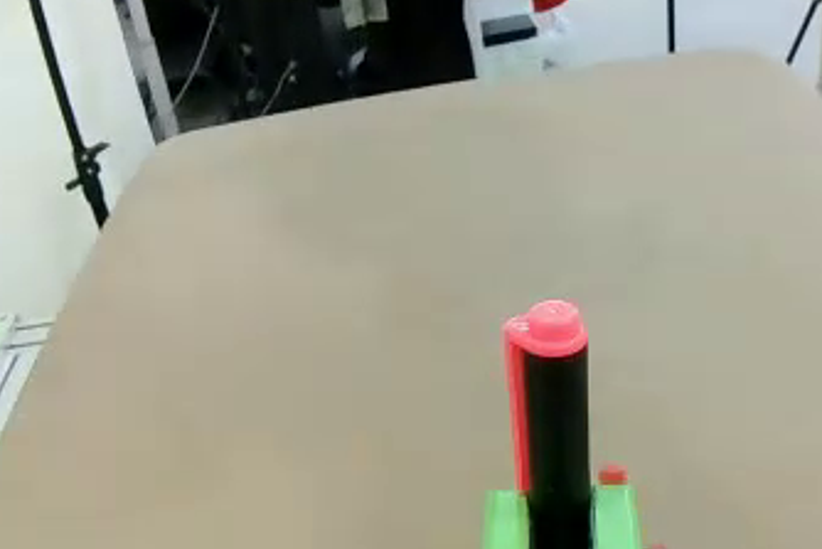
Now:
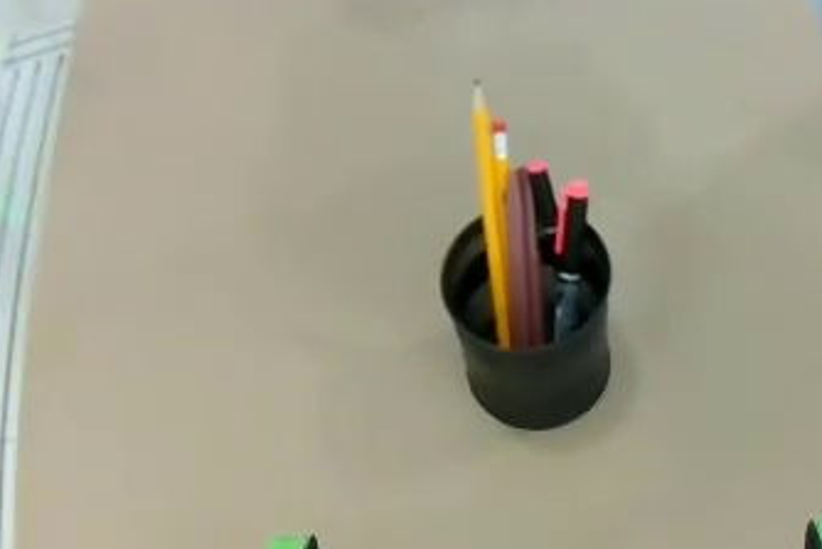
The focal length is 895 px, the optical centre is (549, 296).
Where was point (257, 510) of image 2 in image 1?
out of view
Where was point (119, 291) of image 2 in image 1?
out of view
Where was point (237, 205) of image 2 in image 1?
out of view
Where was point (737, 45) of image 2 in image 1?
out of view
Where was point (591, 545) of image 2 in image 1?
out of view
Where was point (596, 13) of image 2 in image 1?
[721, 325]
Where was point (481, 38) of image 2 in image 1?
hidden
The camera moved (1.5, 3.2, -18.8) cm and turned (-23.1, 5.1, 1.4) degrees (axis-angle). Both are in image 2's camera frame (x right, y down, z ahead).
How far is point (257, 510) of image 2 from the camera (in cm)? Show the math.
Same point in image 1: out of view, so can't triangulate
Estimated depth ≈ 47.3 cm
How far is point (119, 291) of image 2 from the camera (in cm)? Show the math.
Same point in image 1: out of view, so can't triangulate
Estimated depth ≈ 55.3 cm
